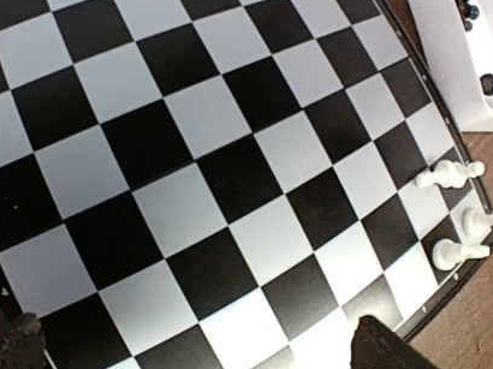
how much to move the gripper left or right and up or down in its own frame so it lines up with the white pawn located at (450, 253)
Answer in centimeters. right by 13.9 and down by 5.1
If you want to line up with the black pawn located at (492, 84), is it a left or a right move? right
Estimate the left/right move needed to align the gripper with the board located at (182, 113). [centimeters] left by 0.8
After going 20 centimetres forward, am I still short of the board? No
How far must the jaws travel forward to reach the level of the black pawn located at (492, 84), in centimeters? 18.1
